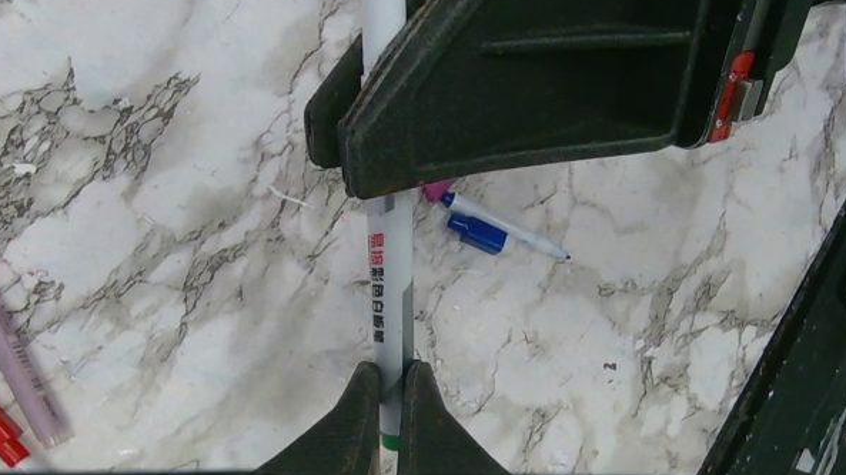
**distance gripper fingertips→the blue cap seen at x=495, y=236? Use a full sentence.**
The distance from the fingertips to the blue cap seen at x=495, y=236 is 18 centimeters.

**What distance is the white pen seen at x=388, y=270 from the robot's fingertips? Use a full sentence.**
The Euclidean distance from the gripper fingertips to the white pen seen at x=388, y=270 is 3 centimeters.

